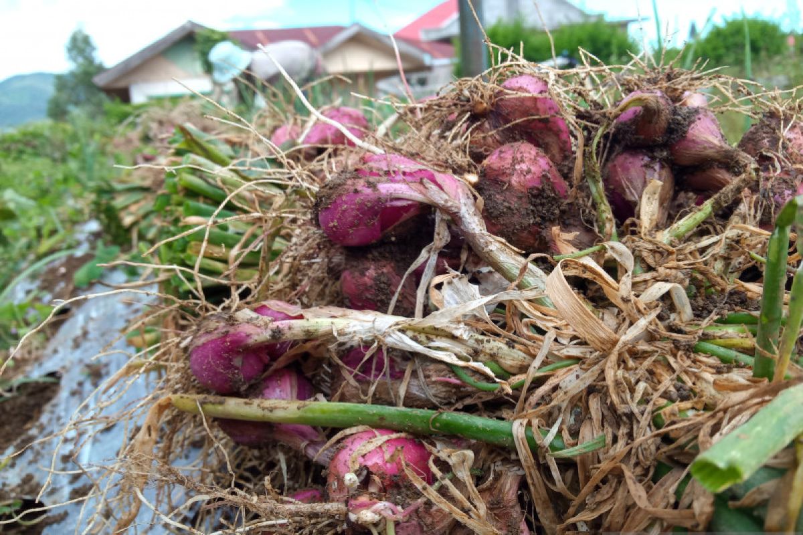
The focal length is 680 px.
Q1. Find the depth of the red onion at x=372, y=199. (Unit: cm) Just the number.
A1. 26.6

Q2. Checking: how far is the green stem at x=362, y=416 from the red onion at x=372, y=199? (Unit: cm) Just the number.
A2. 8.4

